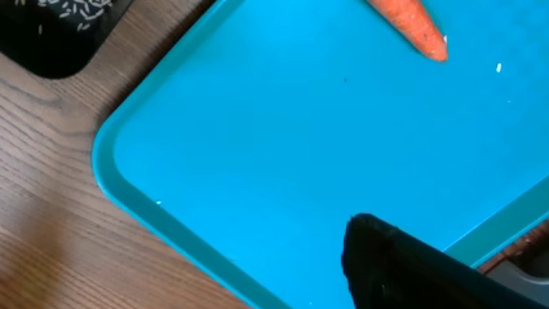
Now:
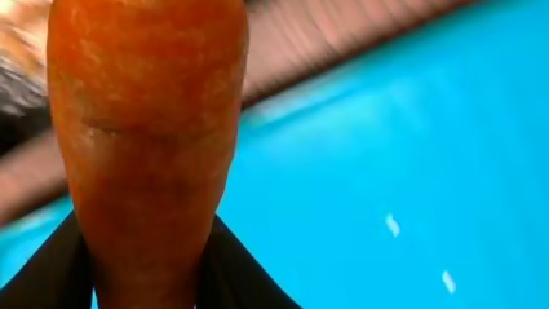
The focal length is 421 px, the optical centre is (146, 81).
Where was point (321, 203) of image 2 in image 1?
[331, 12]
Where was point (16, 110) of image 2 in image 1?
[87, 25]
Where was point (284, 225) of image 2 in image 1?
[311, 40]
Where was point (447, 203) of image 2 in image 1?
out of view
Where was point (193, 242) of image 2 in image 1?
on the gripper
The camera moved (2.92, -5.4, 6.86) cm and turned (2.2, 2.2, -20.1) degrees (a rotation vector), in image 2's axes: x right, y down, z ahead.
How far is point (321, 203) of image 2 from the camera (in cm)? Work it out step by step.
Match in image 1: (331, 12)
Lens distortion: small
Without the rotation = (331, 12) rotated by (-2.2, -2.2, 20.1) degrees = (321, 93)
Parallax in y = 93 - 203 = -110 px
Pixels from centre = 93 - 81 = 12 px
Depth = (focal length × move down - pixels from centre × move ahead) / parallax = (421 × (-5.4) - 12 × 6.86) / (-110) = (-2273.4 - 82.32) / (-110) = -2355.72 / (-110) = 21.4 cm
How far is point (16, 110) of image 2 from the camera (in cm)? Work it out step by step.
Match in image 1: (87, 25)
Lens distortion: small
Without the rotation = (87, 25) rotated by (-2.2, -2.2, 20.1) degrees = (91, 21)
Parallax in y = 21 - 110 = -89 px
Pixels from centre = 21 - 81 = -60 px
Depth = (focal length × move down - pixels from centre × move ahead) / parallax = (421 × (-5.4) - (-60) × 6.86) / (-89) = (-2273.4 - (-411.6)) / (-89) = -1861.8 / (-89) = 20.9 cm
